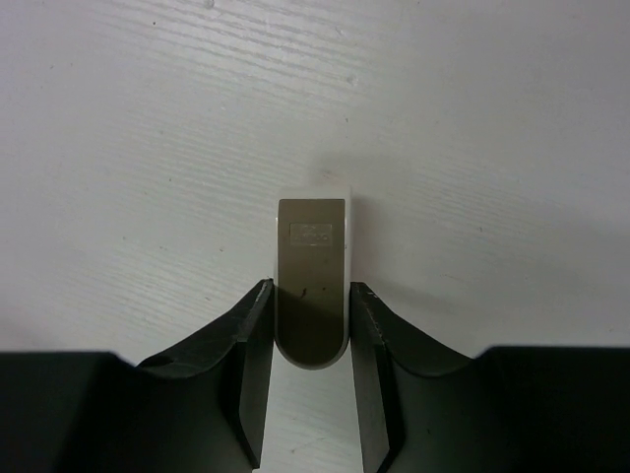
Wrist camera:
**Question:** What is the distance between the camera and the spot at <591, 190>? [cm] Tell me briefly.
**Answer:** Around 15.3 cm.

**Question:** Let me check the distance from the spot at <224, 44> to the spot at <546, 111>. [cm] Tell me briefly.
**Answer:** roughly 13.1 cm

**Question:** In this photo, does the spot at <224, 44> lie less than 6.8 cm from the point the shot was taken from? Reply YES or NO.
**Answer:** NO

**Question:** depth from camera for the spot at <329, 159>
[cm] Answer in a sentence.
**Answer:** I'd estimate 16.4 cm.

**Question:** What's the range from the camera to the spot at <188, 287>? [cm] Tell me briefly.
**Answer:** 18.5 cm, roughly.

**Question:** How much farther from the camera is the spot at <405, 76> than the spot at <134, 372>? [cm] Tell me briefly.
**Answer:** About 11.2 cm.

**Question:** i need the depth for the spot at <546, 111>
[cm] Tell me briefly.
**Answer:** 14.9 cm from the camera.

